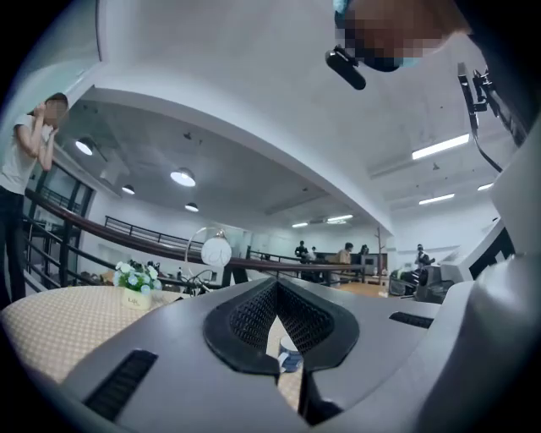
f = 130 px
Operator: how far away is pixel [307, 204] from the camera in this shot
A rough figure will do.
Robot: Approximately 4.8 m.
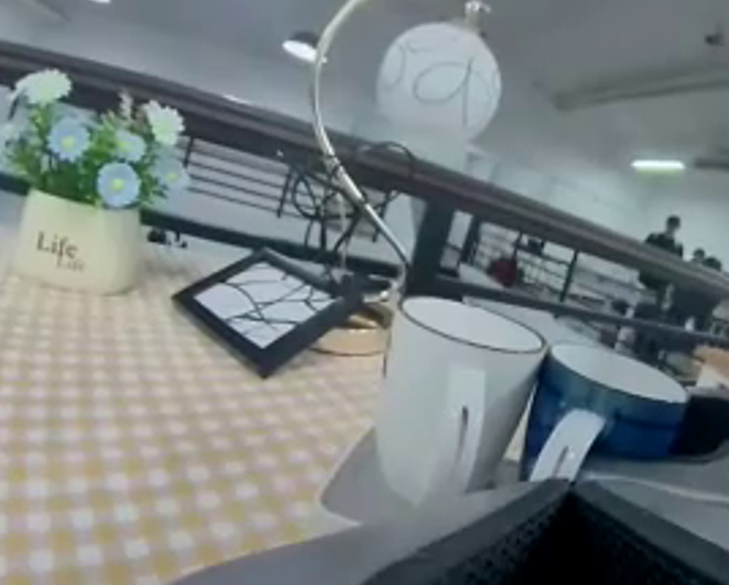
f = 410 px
Operator: how far away is pixel [393, 17] from the camera in this shot
A rough figure will do.
Robot: Approximately 4.2 m.
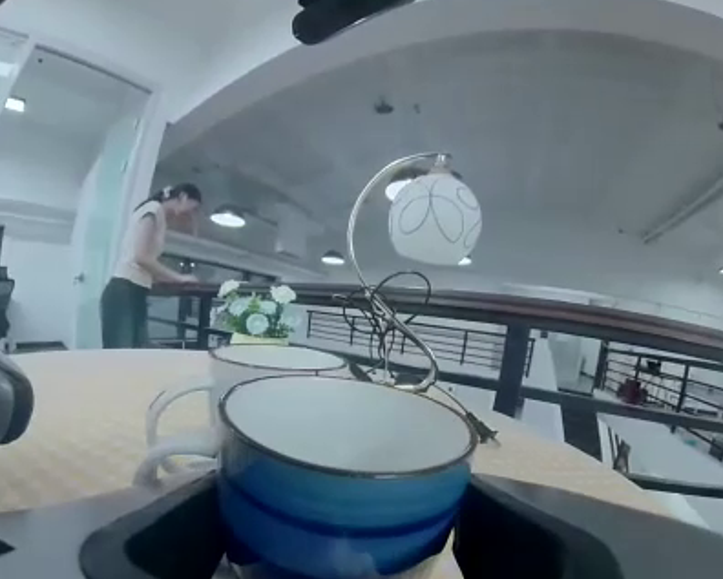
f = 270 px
Operator: how far away is pixel [236, 220] from the camera in this shot
A rough figure will do.
Robot: Approximately 3.8 m.
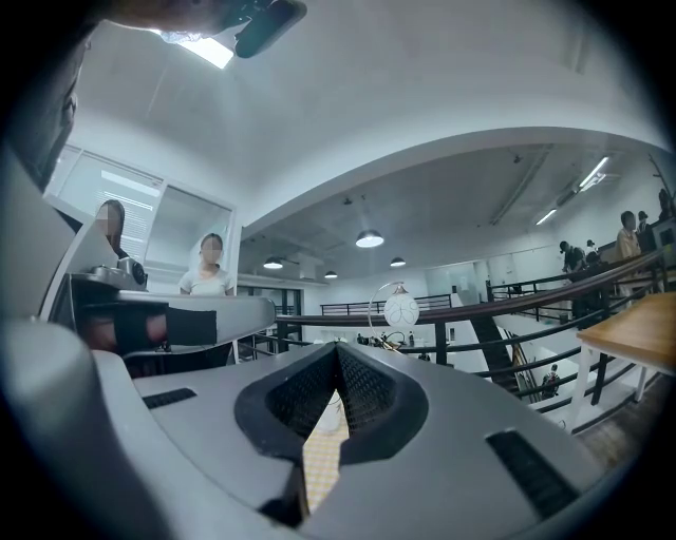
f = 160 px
Operator: how far away is pixel [245, 317] from the camera in this shot
A rough figure will do.
Robot: Approximately 0.1 m.
